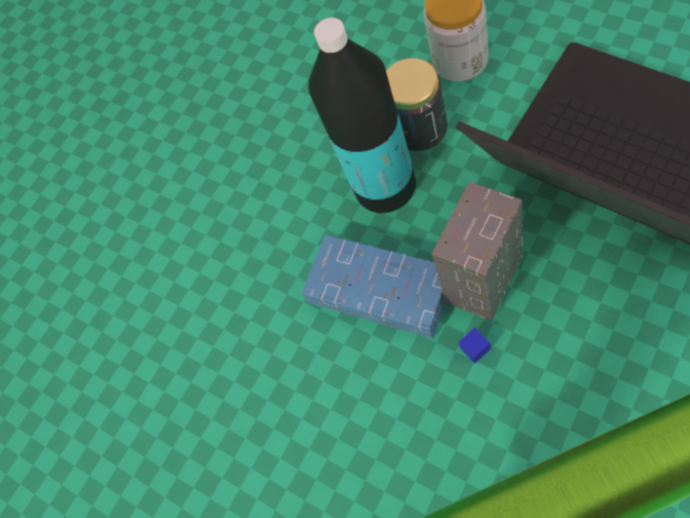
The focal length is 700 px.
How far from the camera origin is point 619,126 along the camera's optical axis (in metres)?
0.907

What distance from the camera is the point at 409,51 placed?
1053 millimetres

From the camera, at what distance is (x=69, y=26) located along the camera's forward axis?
4.082 feet

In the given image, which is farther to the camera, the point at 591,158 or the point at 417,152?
the point at 417,152

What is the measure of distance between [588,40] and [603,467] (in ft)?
2.504

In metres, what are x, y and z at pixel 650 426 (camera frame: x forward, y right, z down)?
(0.408, 0.183, 0.100)

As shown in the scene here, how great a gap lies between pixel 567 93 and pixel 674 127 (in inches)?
5.85

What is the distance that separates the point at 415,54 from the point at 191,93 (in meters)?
0.359

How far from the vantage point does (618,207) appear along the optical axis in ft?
2.609

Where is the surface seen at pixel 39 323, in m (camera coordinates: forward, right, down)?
(1.007, -0.429, 0.090)

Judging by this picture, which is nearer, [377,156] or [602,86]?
[377,156]

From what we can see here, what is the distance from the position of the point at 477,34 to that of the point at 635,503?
699 millimetres

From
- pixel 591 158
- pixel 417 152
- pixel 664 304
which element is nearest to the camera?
pixel 664 304

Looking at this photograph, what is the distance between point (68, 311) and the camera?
100.4 centimetres

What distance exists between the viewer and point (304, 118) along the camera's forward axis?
1.047 meters

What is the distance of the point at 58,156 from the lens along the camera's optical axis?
1127 mm

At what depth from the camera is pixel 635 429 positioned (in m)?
0.411

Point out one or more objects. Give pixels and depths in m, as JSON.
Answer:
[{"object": "laptop", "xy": [650, 148], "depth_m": 0.884}, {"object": "box", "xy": [376, 286], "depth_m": 0.868}, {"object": "jar", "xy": [418, 103], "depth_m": 0.879}, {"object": "block", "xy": [474, 345], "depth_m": 0.820}]
